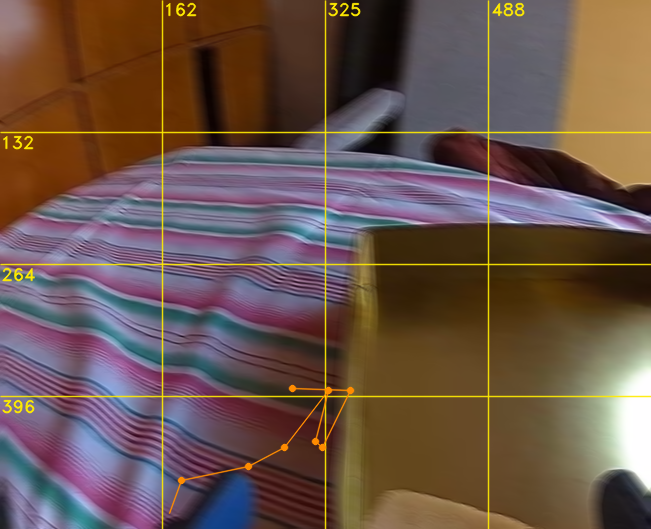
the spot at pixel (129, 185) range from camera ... 65.1 centimetres
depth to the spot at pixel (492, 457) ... 21.8 centimetres
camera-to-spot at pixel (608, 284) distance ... 33.1 centimetres
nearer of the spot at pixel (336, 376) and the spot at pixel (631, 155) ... the spot at pixel (336, 376)
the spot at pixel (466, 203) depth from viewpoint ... 46.7 centimetres
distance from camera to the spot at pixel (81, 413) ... 27.0 centimetres
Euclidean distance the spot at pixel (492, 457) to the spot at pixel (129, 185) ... 63.2 centimetres
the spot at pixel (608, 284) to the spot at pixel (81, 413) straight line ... 42.6 centimetres
